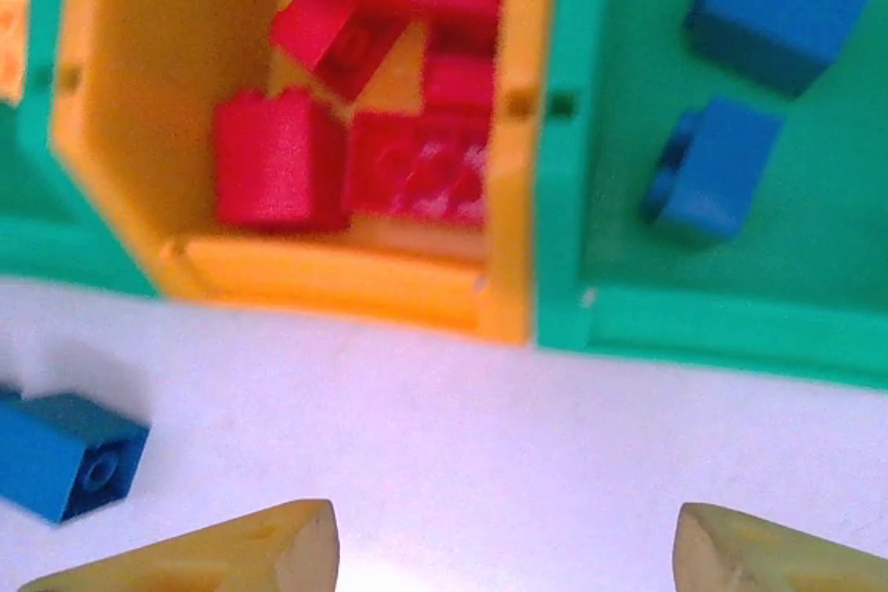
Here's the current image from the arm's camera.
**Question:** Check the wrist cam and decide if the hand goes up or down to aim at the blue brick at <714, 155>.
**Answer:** up

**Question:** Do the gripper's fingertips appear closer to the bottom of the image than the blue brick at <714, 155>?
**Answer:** yes

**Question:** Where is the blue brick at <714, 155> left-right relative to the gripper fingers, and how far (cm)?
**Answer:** right 5.2 cm

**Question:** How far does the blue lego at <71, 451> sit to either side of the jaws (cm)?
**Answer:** left 14.8 cm

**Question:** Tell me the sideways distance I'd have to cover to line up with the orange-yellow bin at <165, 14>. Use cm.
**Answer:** left 9.5 cm

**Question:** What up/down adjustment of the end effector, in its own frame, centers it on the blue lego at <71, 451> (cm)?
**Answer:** down 6.4 cm

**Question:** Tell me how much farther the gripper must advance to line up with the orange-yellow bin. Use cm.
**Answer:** 11.9 cm

